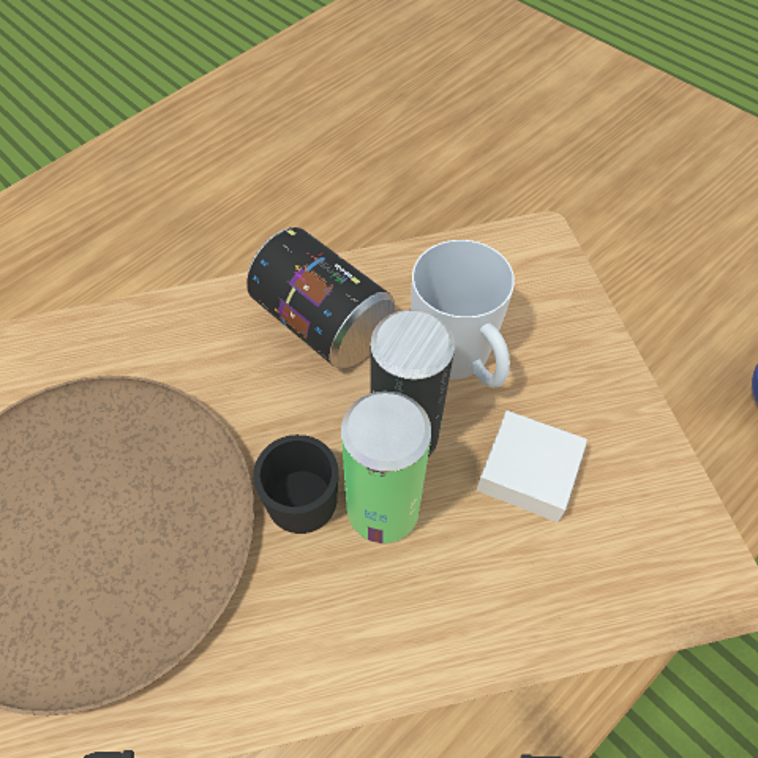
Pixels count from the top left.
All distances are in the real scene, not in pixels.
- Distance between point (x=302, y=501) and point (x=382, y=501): 10.6 cm
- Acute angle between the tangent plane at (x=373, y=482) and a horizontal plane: 90°
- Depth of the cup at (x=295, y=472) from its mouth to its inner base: 4.7 cm
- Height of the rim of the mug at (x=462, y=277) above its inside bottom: 8.9 cm
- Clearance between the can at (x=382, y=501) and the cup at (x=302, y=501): 0.5 cm
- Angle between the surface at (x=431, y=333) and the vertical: 90°
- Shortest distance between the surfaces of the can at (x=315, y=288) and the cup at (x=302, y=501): 7.6 cm
